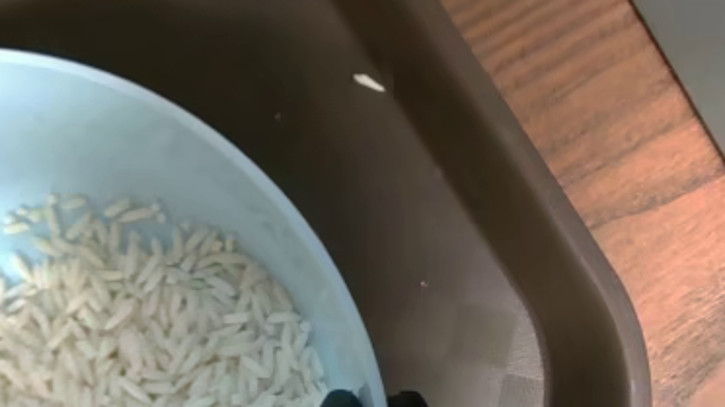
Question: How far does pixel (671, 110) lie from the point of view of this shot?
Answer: 135mm

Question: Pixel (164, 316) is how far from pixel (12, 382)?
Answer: 30mm

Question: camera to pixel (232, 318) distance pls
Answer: 117mm

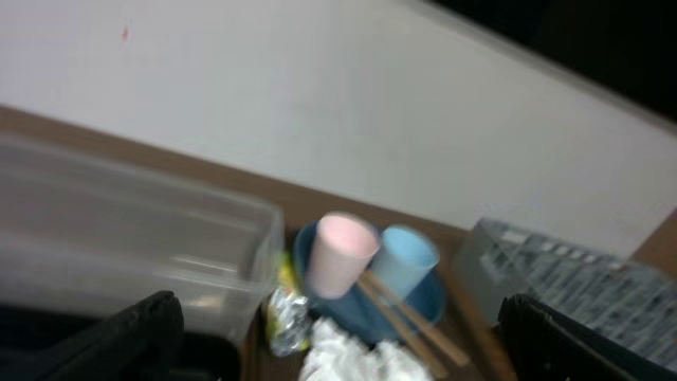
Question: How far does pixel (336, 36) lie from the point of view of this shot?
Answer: 549mm

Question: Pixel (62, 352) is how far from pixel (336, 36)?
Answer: 561mm

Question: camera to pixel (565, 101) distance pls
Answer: 682mm

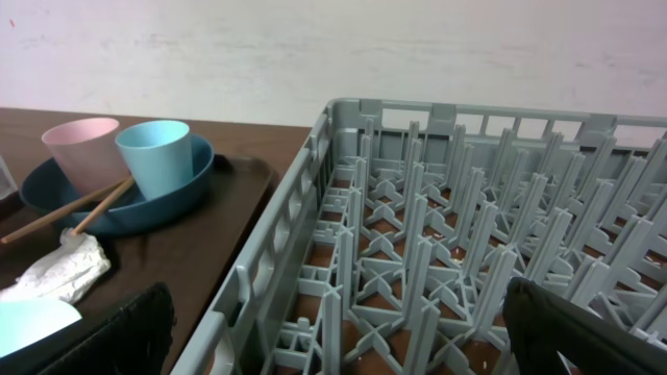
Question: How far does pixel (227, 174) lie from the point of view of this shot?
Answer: 470mm

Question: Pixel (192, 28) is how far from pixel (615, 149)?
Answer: 633mm

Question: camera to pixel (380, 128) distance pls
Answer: 468mm

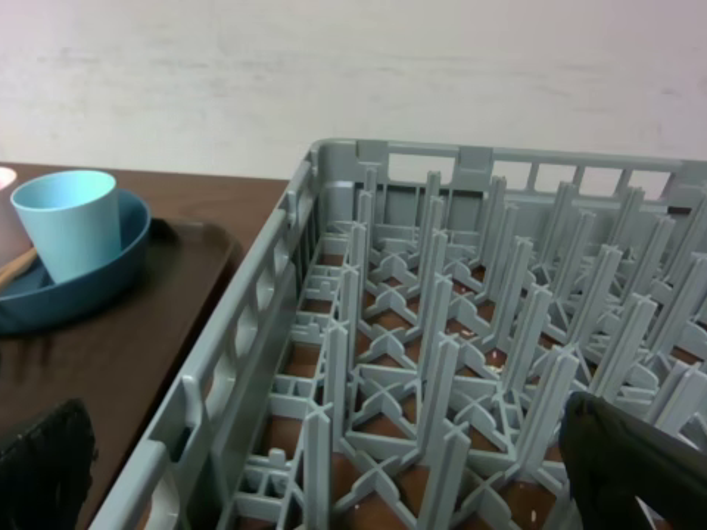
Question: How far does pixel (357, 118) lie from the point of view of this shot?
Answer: 567mm

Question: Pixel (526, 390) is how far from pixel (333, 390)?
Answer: 137mm

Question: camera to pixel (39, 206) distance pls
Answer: 360mm

